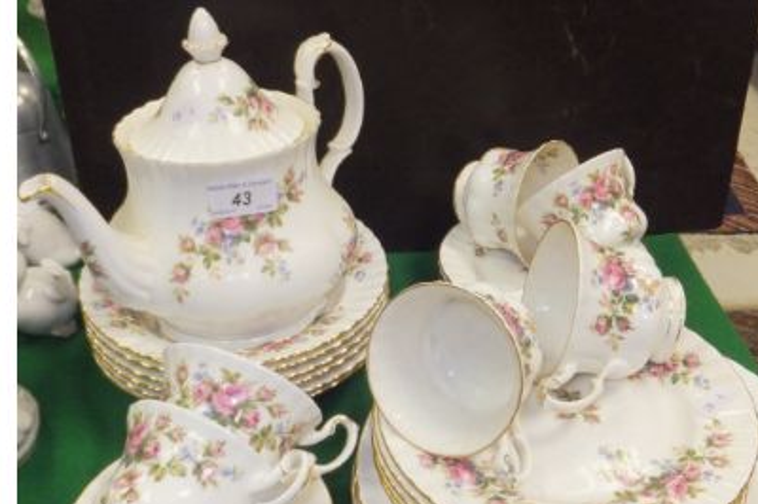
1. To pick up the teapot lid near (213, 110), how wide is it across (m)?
0.101m.
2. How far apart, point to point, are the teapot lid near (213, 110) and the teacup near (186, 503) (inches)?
8.1in.
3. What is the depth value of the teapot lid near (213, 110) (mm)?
713mm.
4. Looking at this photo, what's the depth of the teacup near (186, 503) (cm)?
63.7cm.
